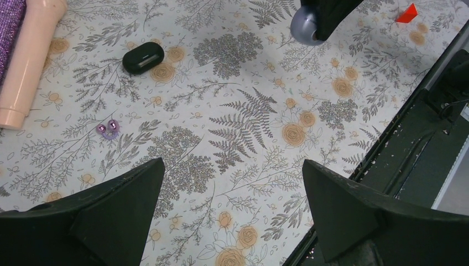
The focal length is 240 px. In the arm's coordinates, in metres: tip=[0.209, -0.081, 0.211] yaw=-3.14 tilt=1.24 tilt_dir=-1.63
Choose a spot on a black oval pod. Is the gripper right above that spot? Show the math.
Black oval pod: pixel (145, 56)
Going straight down, the gripper lands at: (208, 199)
Gap right in the picture ≈ -0.108 m
Gap up in the picture ≈ 0.206 m
Picture right, in the arm's axes = (cos(yaw), sin(yaw)) = (cos(-3.14), sin(-3.14)) = (-1.000, -0.002)
Picture up, in the arm's axes = (-sin(yaw), cos(yaw)) = (0.002, -1.000)
Move = gap right × picture right + gap up × picture up = -0.108 × (-1.000, -0.002) + 0.206 × (0.002, -1.000) = (0.108, -0.206) m
Goal = tip + move = (0.209, -0.081) + (0.108, -0.206) = (0.317, -0.287) m
Length of the move = √(0.108² + (-0.206)²) = 0.233 m
Lined up (within 0.02 m)? 0.233 ≥ 0.02, so no
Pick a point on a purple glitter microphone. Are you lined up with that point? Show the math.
Purple glitter microphone: pixel (14, 23)
Going straight down, the gripper lands at: (208, 199)
Gap right in the picture ≈ -0.286 m
Gap up in the picture ≈ 0.229 m
Picture right, in the arm's axes = (cos(yaw), sin(yaw)) = (cos(-3.14), sin(-3.14)) = (-1.000, -0.002)
Picture up, in the arm's axes = (-sin(yaw), cos(yaw)) = (0.002, -1.000)
Move = gap right × picture right + gap up × picture up = -0.286 × (-1.000, -0.002) + 0.229 × (0.002, -1.000) = (0.286, -0.228) m
Goal = tip + move = (0.209, -0.081) + (0.286, -0.228) = (0.495, -0.309) m
Length of the move = √(0.286² + (-0.228)²) = 0.366 m
Lined up (within 0.02 m)? 0.366 ≥ 0.02, so no
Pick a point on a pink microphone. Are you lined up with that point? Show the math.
Pink microphone: pixel (43, 21)
Going straight down, the gripper lands at: (208, 199)
Gap right in the picture ≈ -0.253 m
Gap up in the picture ≈ 0.238 m
Picture right, in the arm's axes = (cos(yaw), sin(yaw)) = (cos(-3.14), sin(-3.14)) = (-1.000, -0.002)
Picture up, in the arm's axes = (-sin(yaw), cos(yaw)) = (0.002, -1.000)
Move = gap right × picture right + gap up × picture up = -0.253 × (-1.000, -0.002) + 0.238 × (0.002, -1.000) = (0.253, -0.237) m
Goal = tip + move = (0.209, -0.081) + (0.253, -0.237) = (0.462, -0.318) m
Length of the move = √(0.253² + (-0.237)²) = 0.347 m
Lined up (within 0.02 m)? 0.347 ≥ 0.02, so no
